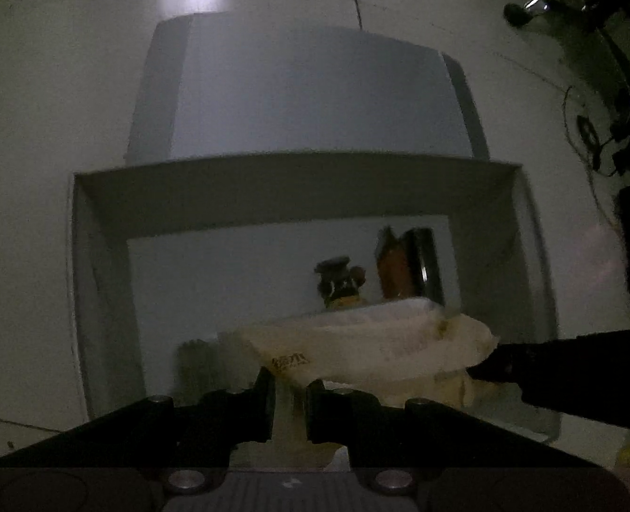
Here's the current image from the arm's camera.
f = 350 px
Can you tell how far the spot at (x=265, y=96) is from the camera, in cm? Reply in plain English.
The spot at (x=265, y=96) sits 35.2 centimetres from the camera.
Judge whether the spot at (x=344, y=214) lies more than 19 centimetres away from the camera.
yes
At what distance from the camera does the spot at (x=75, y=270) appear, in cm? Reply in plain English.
From where the picture was taken, the spot at (x=75, y=270) is about 17.1 centimetres away.
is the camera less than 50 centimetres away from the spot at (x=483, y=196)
yes
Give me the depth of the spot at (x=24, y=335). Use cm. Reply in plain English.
In this image, the depth of the spot at (x=24, y=335) is roughly 24.3 centimetres.
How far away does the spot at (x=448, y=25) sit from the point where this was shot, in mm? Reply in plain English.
The spot at (x=448, y=25) sits 486 millimetres from the camera.
